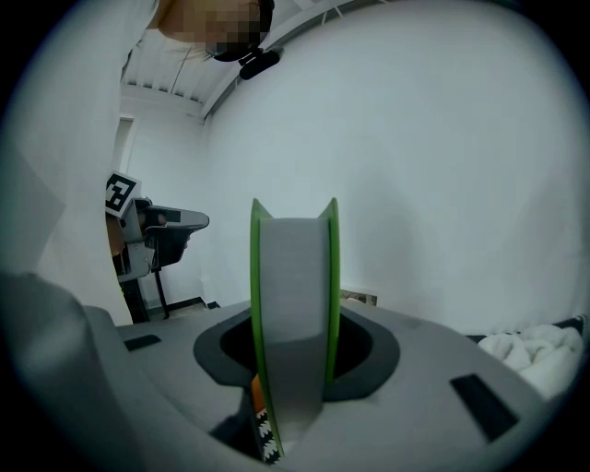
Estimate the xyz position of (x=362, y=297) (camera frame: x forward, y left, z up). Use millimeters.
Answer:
(472, -250, -246)

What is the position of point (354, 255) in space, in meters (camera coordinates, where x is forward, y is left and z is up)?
(0.506, -0.220, -0.088)

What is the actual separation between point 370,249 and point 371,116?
52.7cm

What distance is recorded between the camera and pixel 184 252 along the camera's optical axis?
1.456 meters

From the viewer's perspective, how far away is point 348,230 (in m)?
0.516

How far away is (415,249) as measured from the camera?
1.236ft

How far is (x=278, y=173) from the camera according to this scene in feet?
2.361

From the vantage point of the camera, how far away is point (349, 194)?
50.5 centimetres

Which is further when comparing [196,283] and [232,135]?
[196,283]

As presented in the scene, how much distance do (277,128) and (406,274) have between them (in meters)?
0.961

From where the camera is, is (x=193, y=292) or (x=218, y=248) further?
(x=193, y=292)

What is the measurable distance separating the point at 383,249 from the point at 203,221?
0.529 metres

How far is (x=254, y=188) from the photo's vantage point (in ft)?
2.794

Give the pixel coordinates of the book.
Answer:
[293, 287]

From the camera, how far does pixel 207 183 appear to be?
1384 mm

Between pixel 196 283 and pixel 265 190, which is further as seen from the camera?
pixel 196 283

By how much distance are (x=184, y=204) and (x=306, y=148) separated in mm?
1687

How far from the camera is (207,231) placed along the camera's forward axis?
4.566ft
